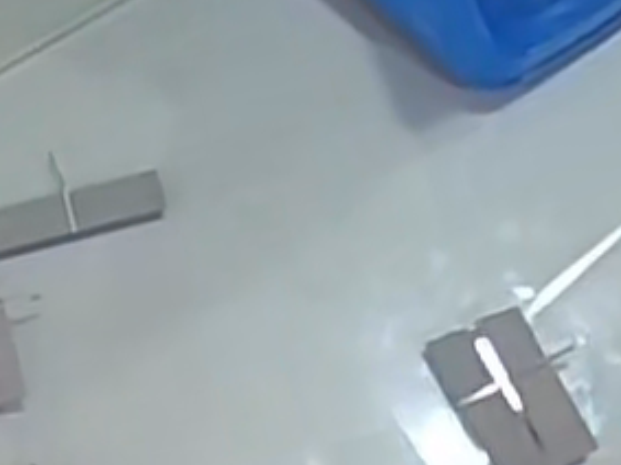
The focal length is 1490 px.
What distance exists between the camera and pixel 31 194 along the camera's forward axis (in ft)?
1.01

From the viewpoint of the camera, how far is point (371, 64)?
1.063 feet

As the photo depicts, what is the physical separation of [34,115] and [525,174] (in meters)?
0.10

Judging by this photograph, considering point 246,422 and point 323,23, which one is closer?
point 246,422

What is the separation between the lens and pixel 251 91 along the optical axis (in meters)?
0.32

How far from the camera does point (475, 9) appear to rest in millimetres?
302

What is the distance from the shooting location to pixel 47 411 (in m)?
0.29

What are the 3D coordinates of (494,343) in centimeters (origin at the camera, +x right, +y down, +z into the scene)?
(3.6, 2.2, 30.1)

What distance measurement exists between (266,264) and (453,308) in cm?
3.9

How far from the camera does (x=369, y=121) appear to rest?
0.32 metres

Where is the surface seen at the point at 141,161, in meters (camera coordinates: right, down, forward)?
(-0.036, -0.015, 0.313)

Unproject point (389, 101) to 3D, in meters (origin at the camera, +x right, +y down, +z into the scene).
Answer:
(0.017, -0.028, 0.321)

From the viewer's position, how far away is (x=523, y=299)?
30.3cm

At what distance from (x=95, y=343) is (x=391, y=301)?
6.0cm

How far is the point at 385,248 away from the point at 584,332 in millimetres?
43

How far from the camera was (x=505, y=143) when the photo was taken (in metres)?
0.32

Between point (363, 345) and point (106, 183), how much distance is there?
0.06 metres

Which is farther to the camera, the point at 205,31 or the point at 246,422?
the point at 205,31

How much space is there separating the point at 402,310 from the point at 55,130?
0.08m

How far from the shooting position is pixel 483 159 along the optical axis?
0.32 meters
